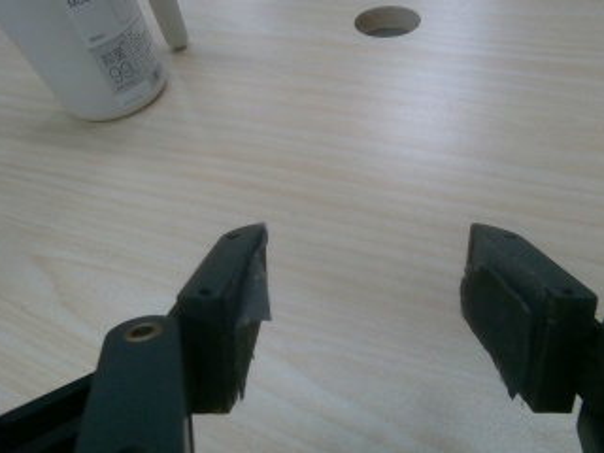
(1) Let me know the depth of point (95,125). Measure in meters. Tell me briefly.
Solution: Around 0.270 m.
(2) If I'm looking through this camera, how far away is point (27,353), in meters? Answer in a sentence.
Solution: I'd estimate 0.176 m.
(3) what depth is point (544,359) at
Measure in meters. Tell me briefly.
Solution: Approximately 0.069 m.
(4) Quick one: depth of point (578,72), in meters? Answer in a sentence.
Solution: Its depth is about 0.234 m.
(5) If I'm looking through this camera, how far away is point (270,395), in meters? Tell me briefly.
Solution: 0.149 m from the camera.
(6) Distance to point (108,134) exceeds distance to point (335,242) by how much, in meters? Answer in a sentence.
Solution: Point (108,134) sits 0.077 m further back.
